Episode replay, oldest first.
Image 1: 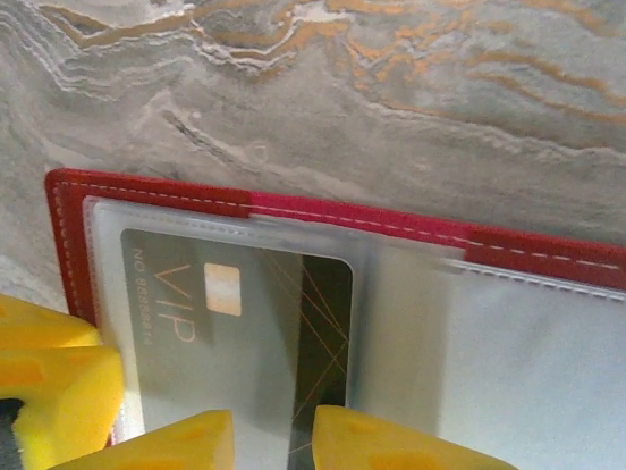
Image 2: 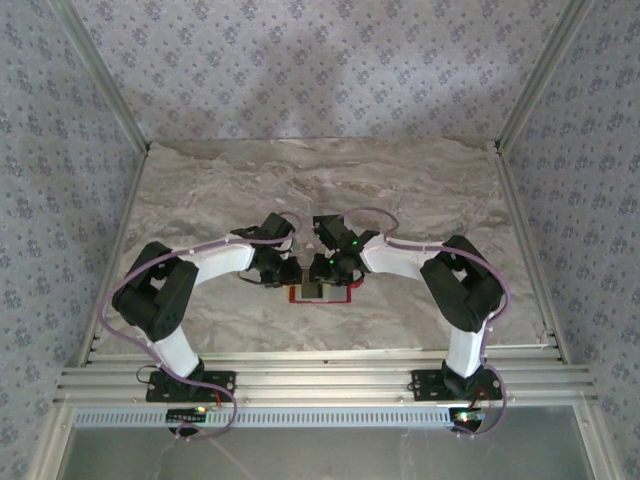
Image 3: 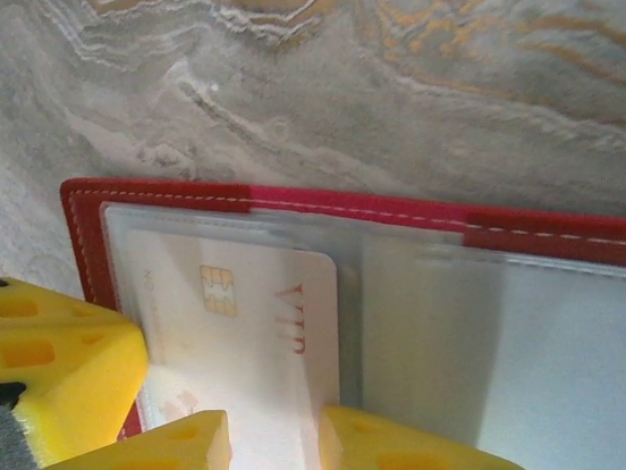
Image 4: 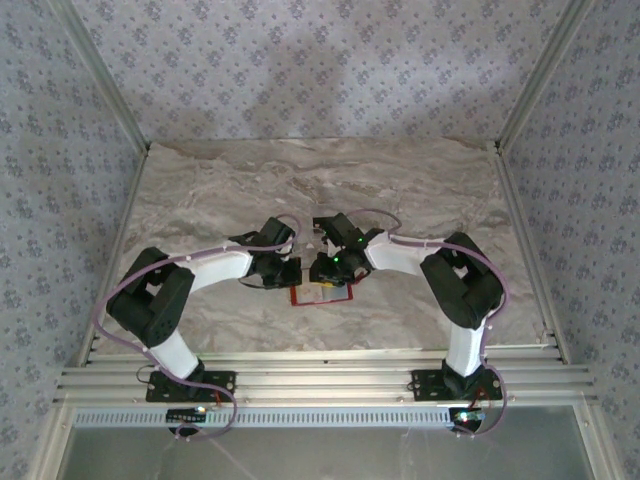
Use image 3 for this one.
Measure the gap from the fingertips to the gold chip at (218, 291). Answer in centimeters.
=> 3.2cm
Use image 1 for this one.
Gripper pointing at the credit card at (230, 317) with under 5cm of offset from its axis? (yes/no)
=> Yes
